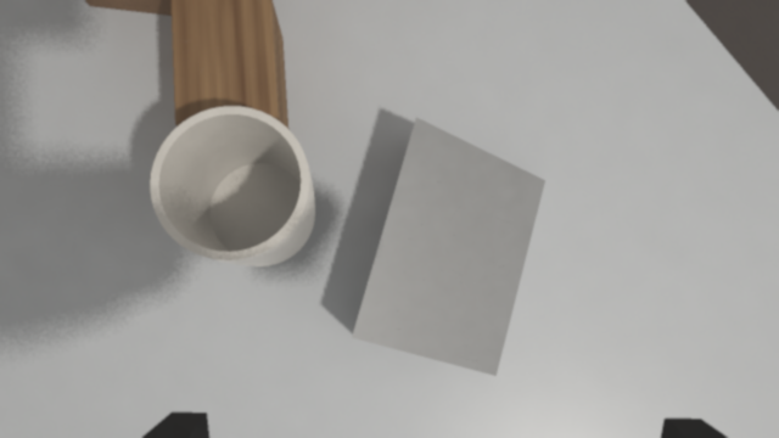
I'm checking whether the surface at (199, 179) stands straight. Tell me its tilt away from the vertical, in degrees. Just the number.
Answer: 3
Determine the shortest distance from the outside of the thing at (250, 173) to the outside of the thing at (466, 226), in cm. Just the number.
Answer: 3.3
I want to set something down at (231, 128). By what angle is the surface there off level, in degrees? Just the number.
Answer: 89
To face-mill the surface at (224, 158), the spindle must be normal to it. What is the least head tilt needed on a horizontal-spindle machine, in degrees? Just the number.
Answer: 3
